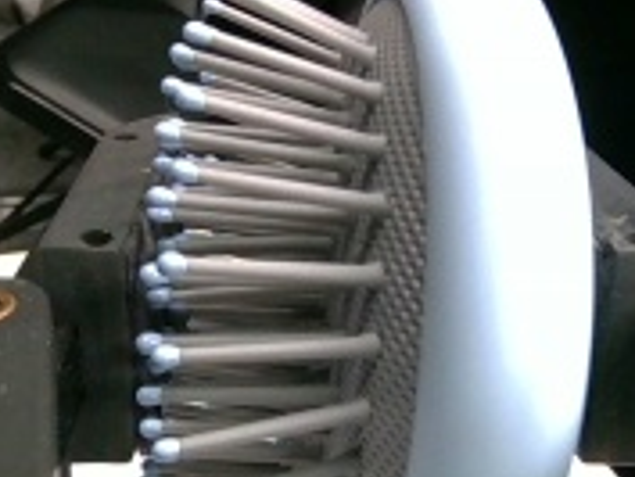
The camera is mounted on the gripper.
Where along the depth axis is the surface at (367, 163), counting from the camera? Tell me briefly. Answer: The camera is separated from the surface at (367, 163) by 8.7 centimetres.
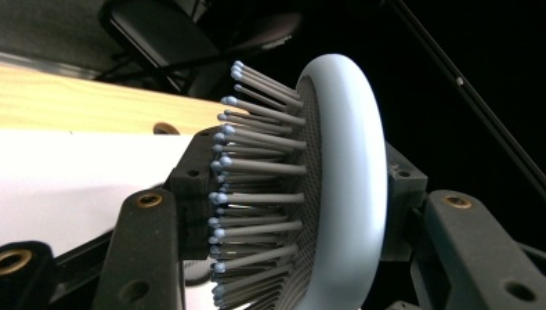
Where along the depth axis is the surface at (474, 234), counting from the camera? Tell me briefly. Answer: The camera is separated from the surface at (474, 234) by 6.4 centimetres.
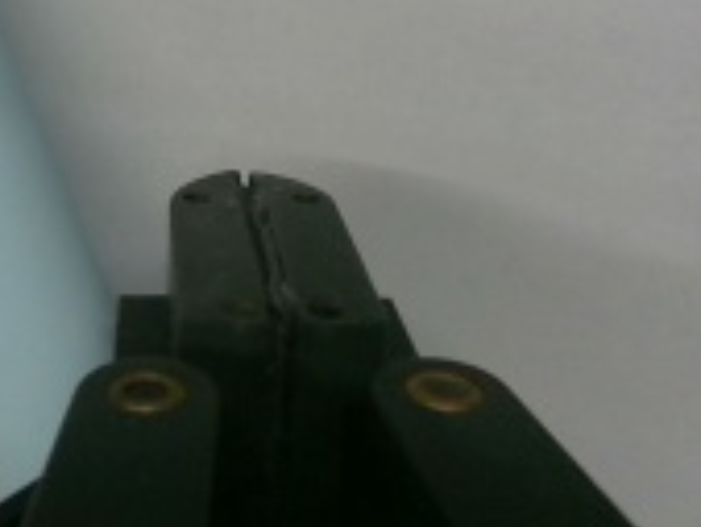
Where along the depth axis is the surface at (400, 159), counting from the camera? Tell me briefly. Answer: The camera is separated from the surface at (400, 159) by 13.1 centimetres.
